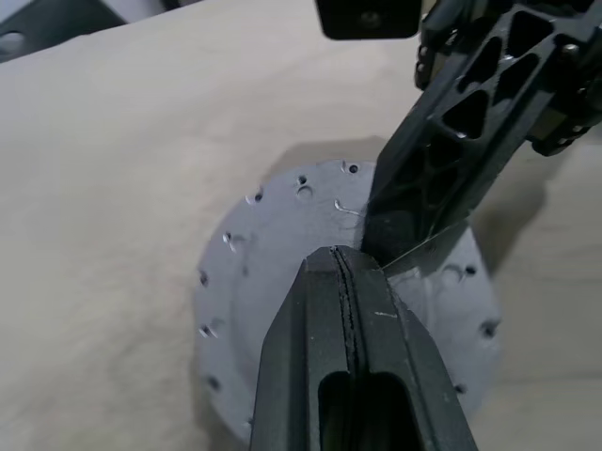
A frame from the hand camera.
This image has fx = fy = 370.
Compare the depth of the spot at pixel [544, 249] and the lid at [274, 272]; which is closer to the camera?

The lid at [274, 272].

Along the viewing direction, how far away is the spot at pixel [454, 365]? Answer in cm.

9.1 cm.

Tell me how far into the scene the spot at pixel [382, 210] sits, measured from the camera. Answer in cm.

9.8 cm.

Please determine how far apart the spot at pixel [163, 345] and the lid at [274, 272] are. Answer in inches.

3.0 in.

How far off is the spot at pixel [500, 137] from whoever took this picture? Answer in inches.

3.6 in.

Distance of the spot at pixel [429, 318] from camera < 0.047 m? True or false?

False.

